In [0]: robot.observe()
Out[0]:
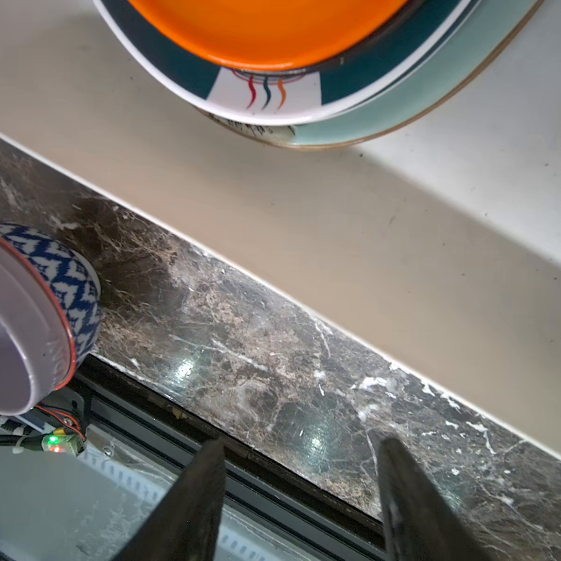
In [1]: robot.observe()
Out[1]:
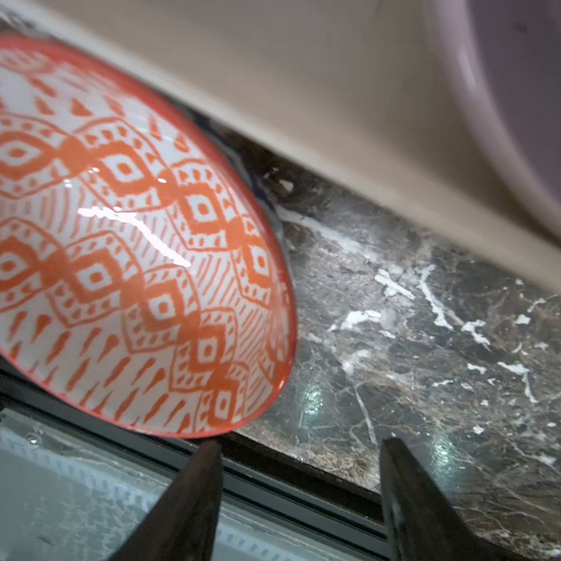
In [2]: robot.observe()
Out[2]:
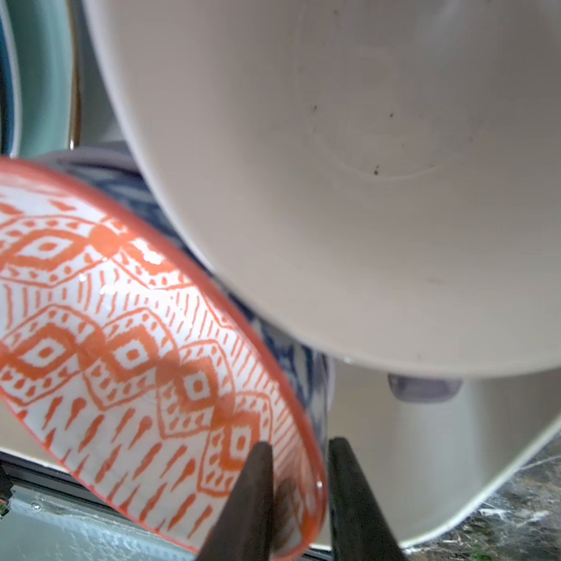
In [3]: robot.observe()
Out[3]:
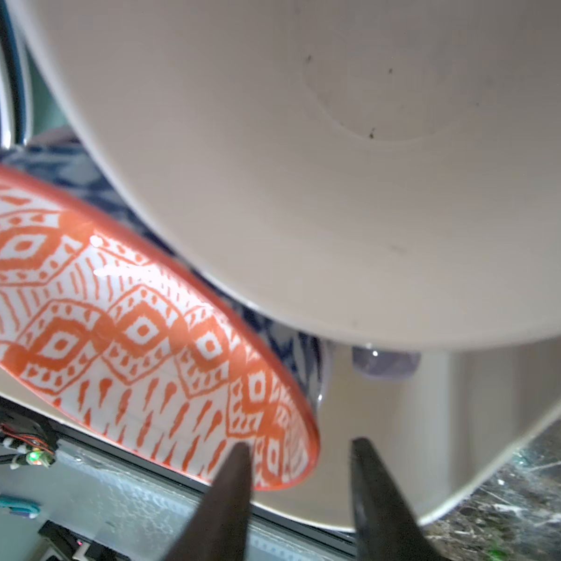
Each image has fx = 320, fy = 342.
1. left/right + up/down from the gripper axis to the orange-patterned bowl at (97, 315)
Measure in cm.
left 7.3 centimeters, then up 2.5 centimeters
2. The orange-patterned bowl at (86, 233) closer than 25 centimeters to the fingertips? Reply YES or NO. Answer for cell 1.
YES
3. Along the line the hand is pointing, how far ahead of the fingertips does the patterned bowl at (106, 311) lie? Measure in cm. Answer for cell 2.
approx. 4.4 centimeters
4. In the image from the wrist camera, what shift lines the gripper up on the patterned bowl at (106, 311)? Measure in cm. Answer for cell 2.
left 7.5 centimeters, then up 2.1 centimeters
